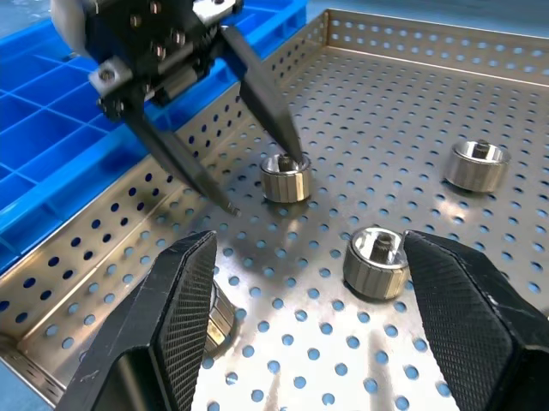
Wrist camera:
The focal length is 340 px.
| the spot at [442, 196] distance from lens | 24 centimetres |
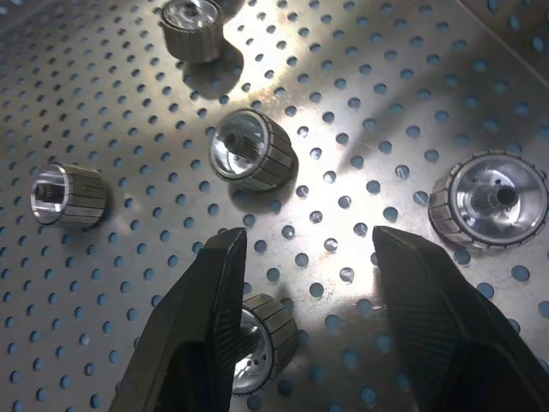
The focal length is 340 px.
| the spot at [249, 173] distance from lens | 15 centimetres |
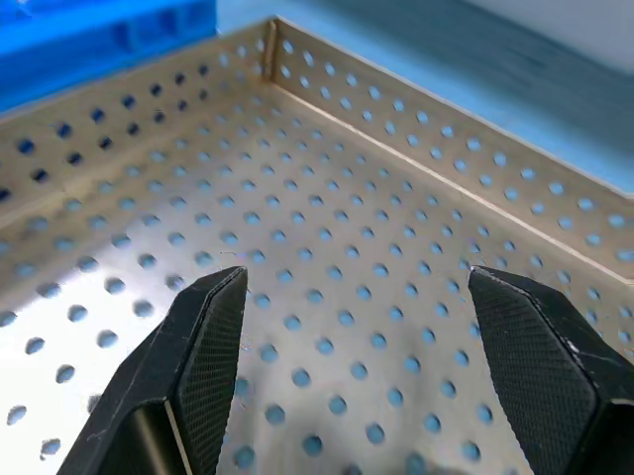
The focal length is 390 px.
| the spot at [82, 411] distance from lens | 12 centimetres |
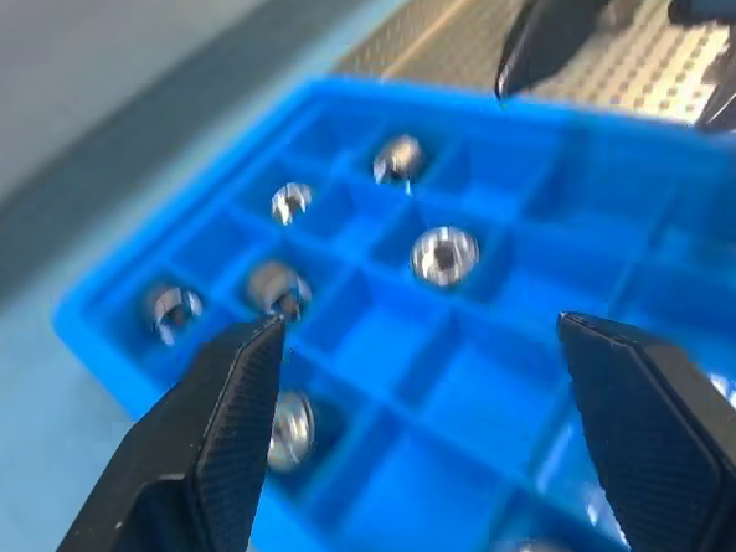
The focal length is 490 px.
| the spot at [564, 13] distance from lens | 16 centimetres |
